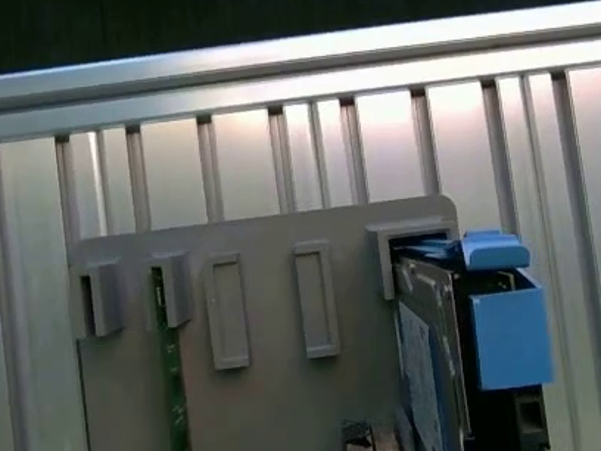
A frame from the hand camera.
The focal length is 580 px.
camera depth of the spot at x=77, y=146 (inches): 13
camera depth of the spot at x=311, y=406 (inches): 12
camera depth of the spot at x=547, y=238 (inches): 12
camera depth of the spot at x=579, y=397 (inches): 12
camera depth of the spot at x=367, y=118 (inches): 13
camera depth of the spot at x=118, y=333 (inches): 12
